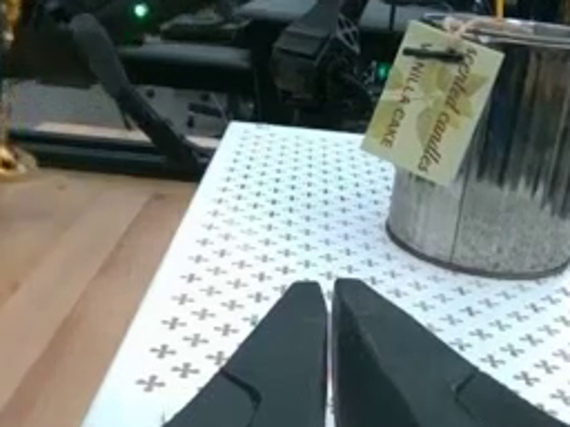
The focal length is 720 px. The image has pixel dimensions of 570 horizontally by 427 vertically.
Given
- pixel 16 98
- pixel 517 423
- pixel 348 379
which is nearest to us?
pixel 517 423

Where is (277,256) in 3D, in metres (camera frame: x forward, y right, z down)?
(0.277, -0.003, 0.016)

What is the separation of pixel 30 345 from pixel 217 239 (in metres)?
0.228

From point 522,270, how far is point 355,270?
6.3 cm

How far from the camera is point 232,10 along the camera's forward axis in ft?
2.050

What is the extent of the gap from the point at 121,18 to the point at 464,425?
1.876ft

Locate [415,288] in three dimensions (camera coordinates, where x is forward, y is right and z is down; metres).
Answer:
(0.258, 0.046, 0.026)

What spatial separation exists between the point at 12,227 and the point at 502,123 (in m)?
0.487

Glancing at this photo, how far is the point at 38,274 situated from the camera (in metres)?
0.543

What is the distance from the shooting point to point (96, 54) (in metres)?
0.572

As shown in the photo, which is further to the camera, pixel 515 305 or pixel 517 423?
pixel 515 305

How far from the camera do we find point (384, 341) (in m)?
0.083

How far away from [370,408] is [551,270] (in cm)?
21.9

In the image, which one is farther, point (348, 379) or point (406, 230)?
point (406, 230)

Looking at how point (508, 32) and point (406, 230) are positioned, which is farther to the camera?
point (406, 230)

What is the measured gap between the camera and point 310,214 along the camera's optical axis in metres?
0.319

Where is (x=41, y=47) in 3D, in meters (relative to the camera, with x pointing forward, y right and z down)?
(0.586, -0.202, -0.138)

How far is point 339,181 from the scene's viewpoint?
0.375m

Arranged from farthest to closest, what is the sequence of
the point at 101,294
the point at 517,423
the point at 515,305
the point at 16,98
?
the point at 16,98 → the point at 101,294 → the point at 515,305 → the point at 517,423

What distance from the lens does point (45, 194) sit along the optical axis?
2.309 feet

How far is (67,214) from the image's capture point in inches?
26.01

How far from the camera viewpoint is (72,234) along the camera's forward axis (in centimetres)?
61.9

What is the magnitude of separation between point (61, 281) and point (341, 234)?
0.309 metres
